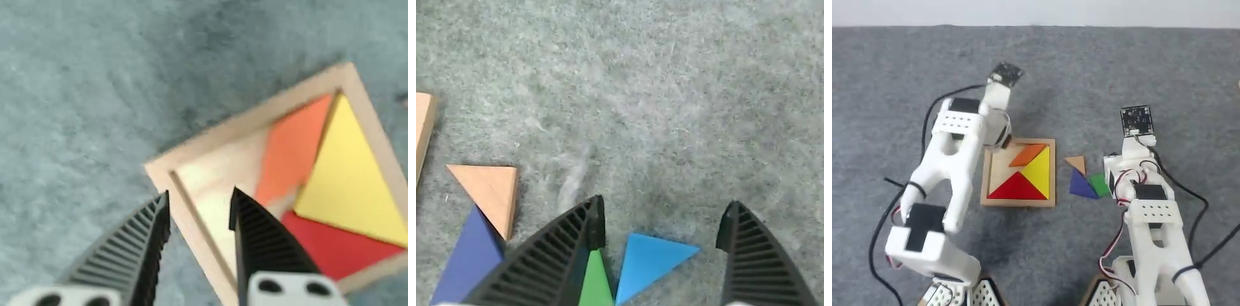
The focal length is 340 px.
Input: Compute the depth of the light-blue triangle at (650,261) in camera coordinates.
Output: 6.7 in
Input: Out of pixel (683,14) and pixel (505,293), which is closer in?
Output: pixel (505,293)
Input: Give me the range from the camera to pixel (537,54).
Output: 7.9 in
Input: In this picture, how far from the camera is pixel (482,259)?
Output: 6.5 in
Input: the depth at pixel (428,257)?
Output: 6.8 in
Input: Is pixel (798,212) in excess of 20 in from the lens? (yes/no)
Output: no
Input: If you measured straight from the light-blue triangle at (650,261) to pixel (482,259) with a ruler, what would you get?
Output: 3.2 in
Input: distance camera pixel (540,152)
Output: 7.4 in
